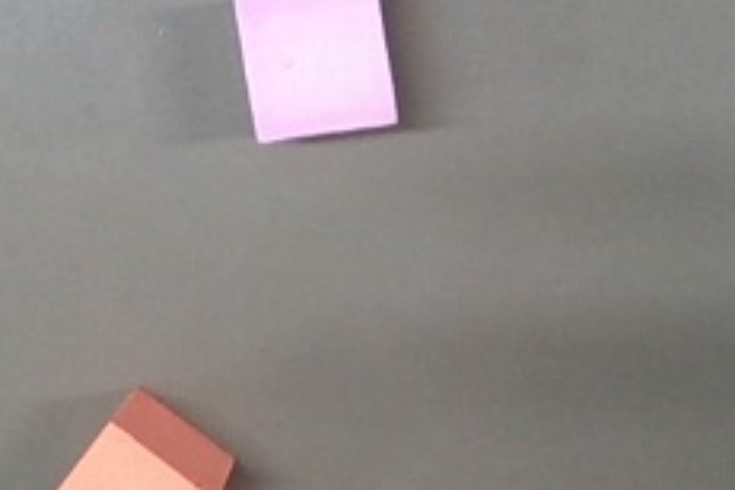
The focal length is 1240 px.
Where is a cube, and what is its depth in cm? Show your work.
Location: (313, 49)
Opposite edges: (247, 70), (385, 49)
Apparent size = sqrt((385 - 247)**2 + (70 - 49)**2) = 140 px
True size ~ 5.8 cm
Depth = focal length * true size / apparent size = 1240 * 5.8 / 140 = 51.4 cm
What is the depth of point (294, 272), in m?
0.586
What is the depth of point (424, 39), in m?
0.569
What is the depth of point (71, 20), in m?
0.583
